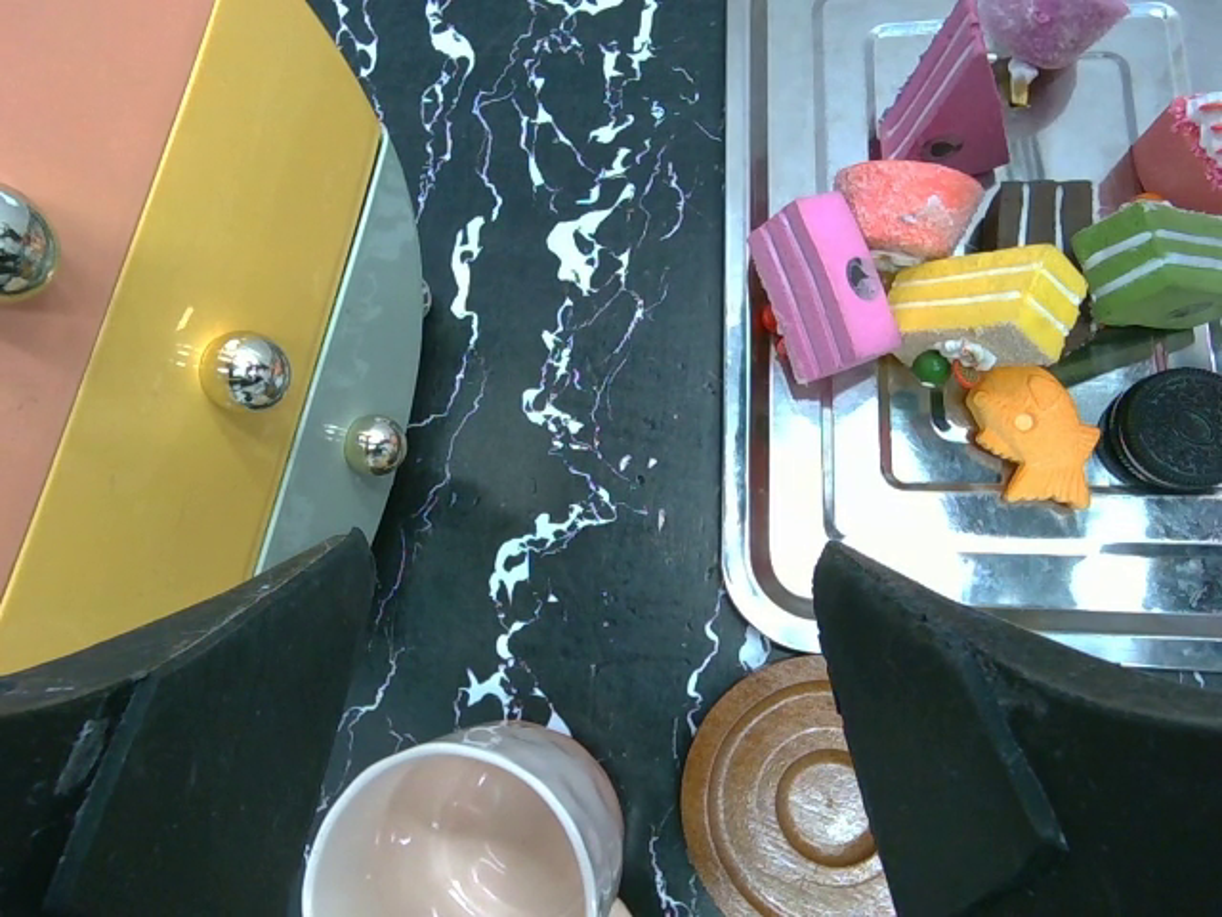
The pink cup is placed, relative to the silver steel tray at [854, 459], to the left in this shot.
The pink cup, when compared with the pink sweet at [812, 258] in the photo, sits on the left.
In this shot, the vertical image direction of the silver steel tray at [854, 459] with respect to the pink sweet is down.
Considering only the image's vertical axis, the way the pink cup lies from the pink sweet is down.
